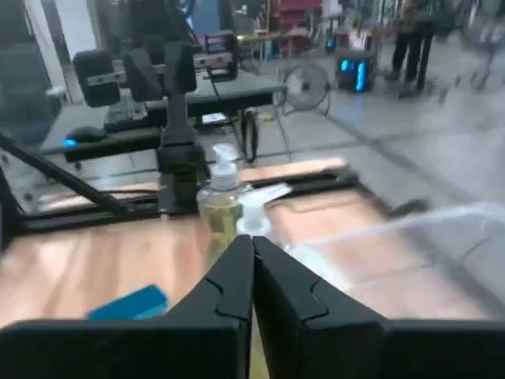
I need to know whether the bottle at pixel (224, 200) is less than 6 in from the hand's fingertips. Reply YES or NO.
NO
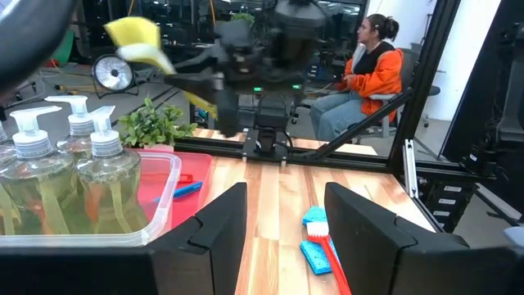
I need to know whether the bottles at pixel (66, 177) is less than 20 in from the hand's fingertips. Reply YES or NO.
YES
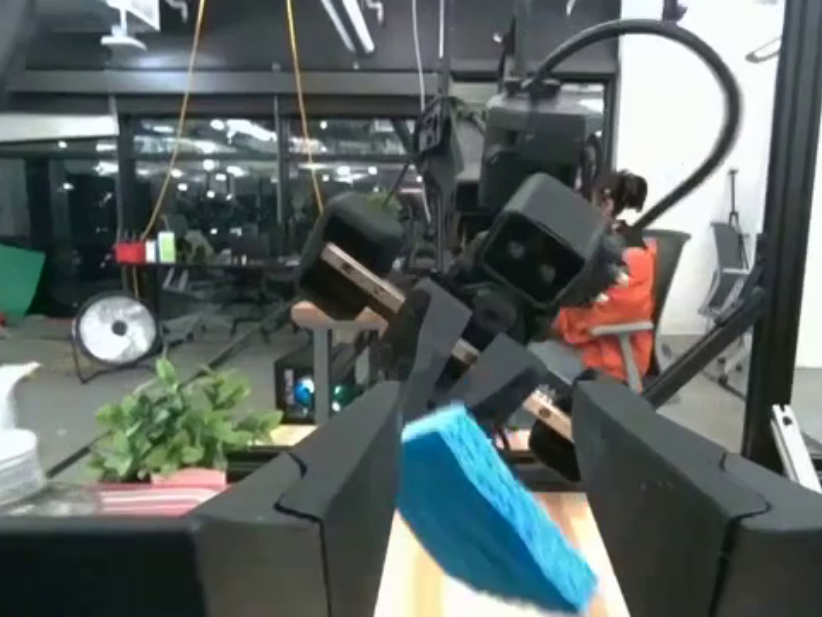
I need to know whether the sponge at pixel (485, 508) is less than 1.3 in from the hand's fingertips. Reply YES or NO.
NO
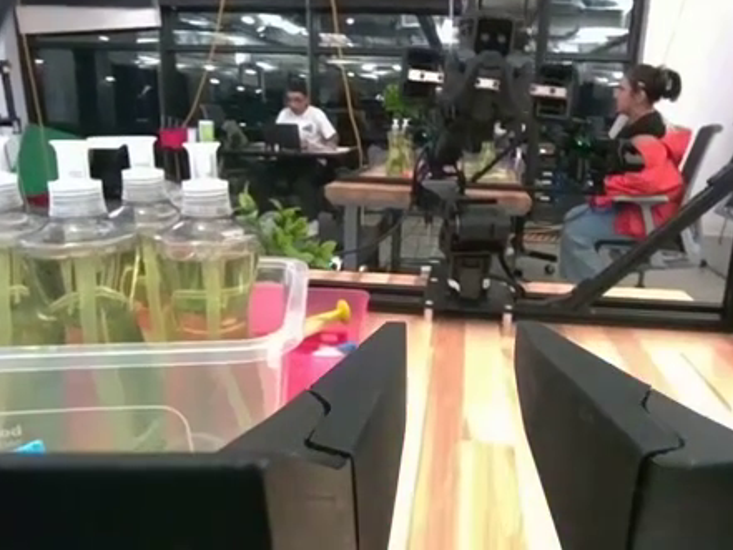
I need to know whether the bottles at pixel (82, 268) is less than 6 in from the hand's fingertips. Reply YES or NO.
NO
